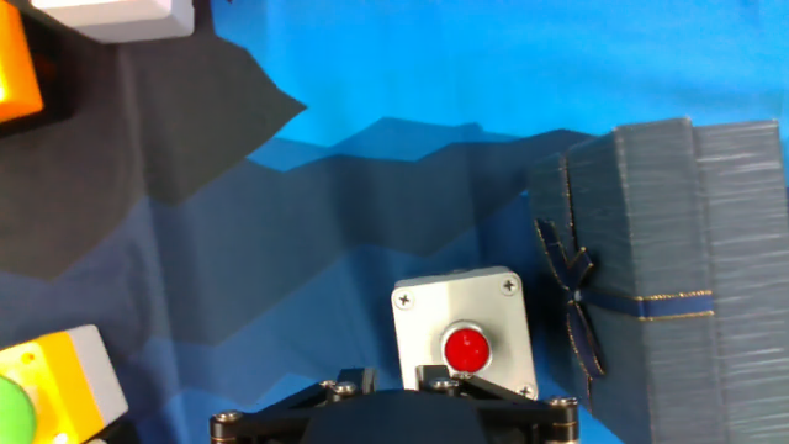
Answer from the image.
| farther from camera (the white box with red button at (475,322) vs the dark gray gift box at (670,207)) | white box with red button |
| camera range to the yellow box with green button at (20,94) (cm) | 35.0 |
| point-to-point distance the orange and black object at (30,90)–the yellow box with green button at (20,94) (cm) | 0.9 |
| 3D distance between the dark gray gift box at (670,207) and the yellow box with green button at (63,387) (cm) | 35.4 |
